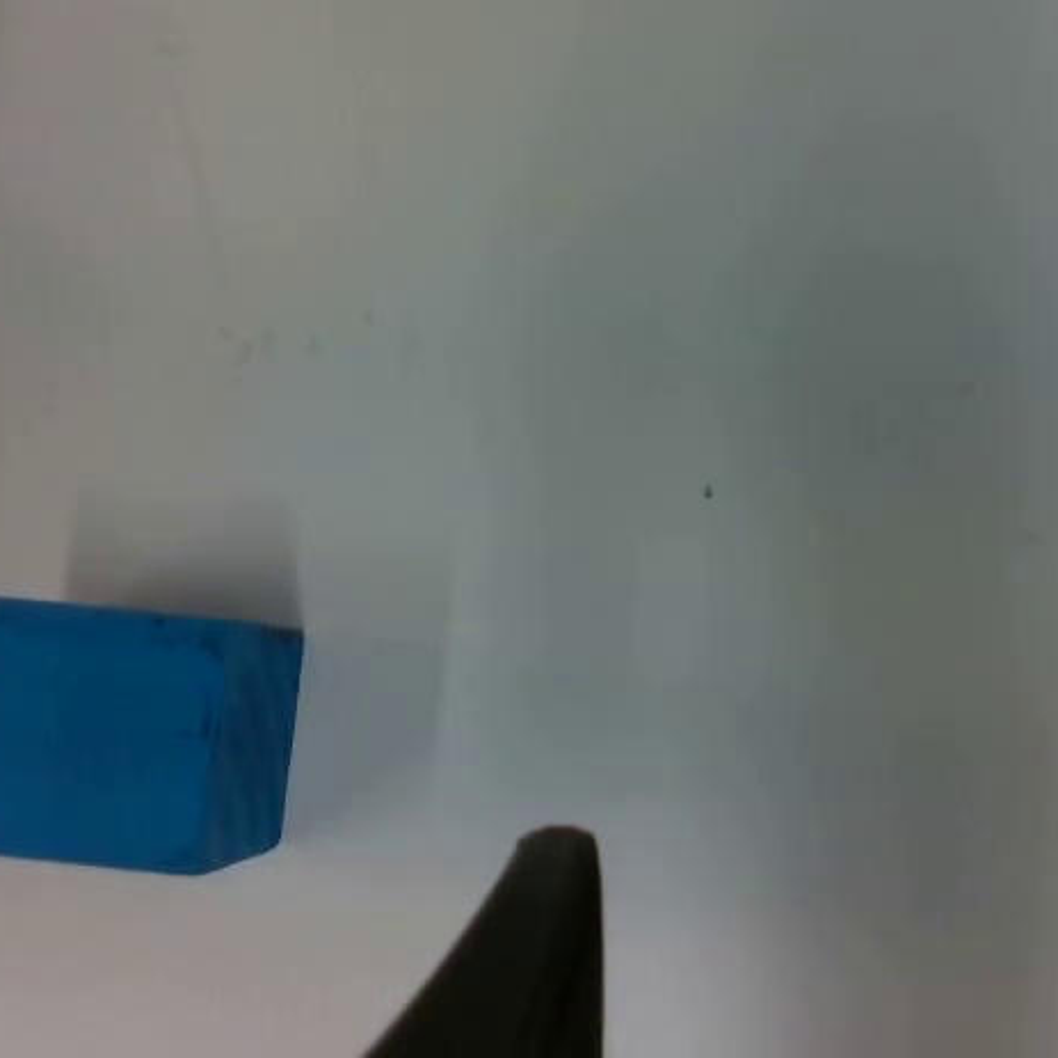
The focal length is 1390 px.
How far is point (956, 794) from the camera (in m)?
0.306
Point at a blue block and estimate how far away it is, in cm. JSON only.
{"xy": [126, 736], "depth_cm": 26.6}
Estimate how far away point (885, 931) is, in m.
0.303
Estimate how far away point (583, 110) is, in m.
0.329
